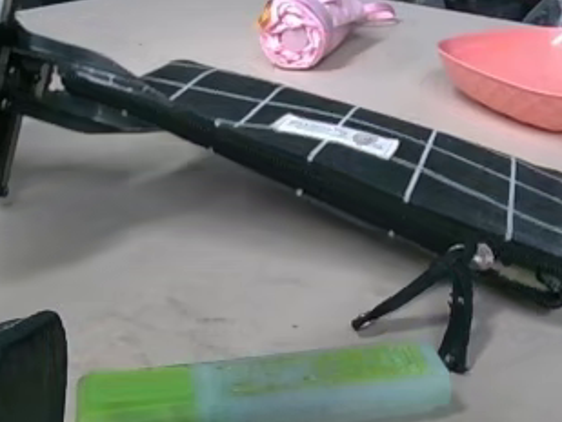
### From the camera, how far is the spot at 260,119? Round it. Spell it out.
thirty-two centimetres

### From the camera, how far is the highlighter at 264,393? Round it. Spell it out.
twenty-one centimetres

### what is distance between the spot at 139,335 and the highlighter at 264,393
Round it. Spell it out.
seven centimetres

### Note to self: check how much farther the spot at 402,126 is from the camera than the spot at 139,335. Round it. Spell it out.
ten centimetres

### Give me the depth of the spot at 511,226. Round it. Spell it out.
twenty-nine centimetres

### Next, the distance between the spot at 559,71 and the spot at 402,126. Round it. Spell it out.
twenty-three centimetres

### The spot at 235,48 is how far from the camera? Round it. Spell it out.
sixty-three centimetres

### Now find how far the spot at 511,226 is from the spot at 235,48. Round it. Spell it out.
forty centimetres

